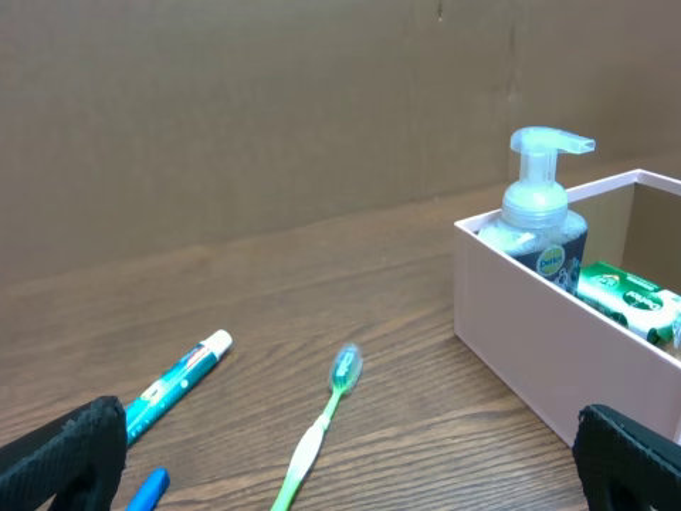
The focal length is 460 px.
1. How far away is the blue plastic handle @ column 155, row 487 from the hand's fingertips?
23.8 cm
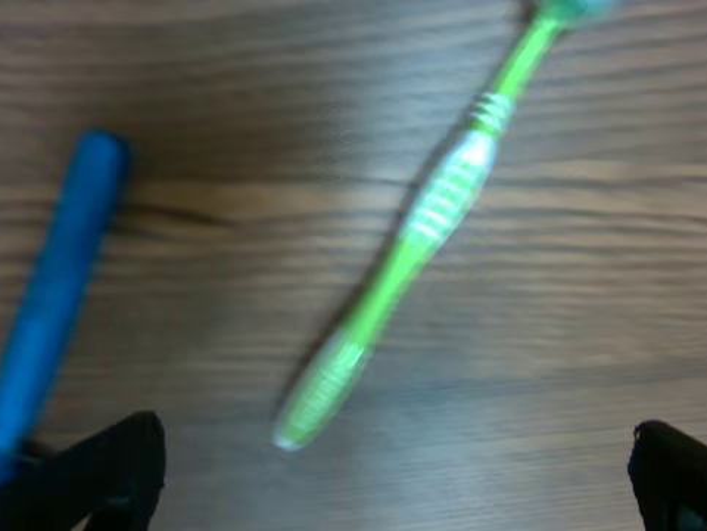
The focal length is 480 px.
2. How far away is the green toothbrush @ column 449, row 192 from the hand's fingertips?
7.6 cm
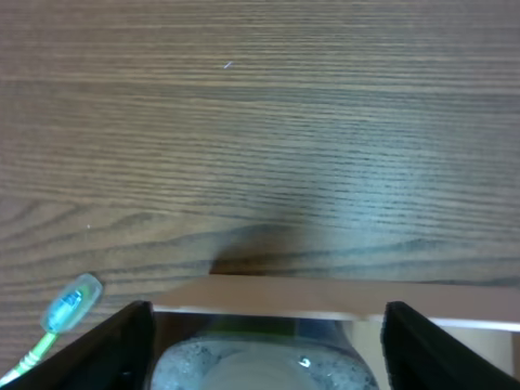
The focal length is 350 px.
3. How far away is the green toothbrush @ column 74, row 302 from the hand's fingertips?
17.4 cm
